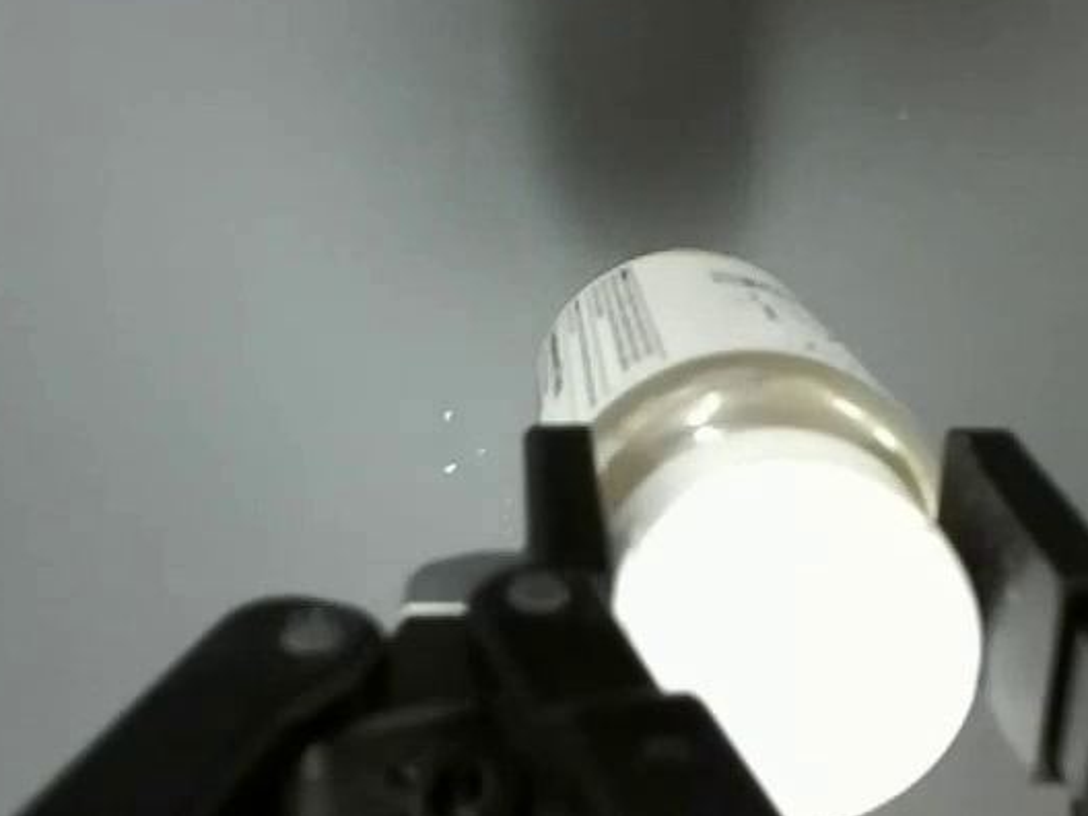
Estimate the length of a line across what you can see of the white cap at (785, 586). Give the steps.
True size ≈ 4.2 cm
Edge pixels: (671, 463), (942, 756)
Apparent size = √((942 − 671)² + (756 − 463)²) = 399 px
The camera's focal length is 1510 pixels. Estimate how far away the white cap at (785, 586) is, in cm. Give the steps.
Distance from the camera = focal length × true size ÷ apparent size = 1510 × 4.2 ÷ 399 = 15.9 cm
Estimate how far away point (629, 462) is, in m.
0.170
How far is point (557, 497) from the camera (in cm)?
14.7
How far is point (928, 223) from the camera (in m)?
0.343
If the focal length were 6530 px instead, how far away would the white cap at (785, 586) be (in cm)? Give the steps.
Distance from the camera = focal length × true size ÷ apparent size = 6530 × 4.2 ÷ 399 = 68.7 cm
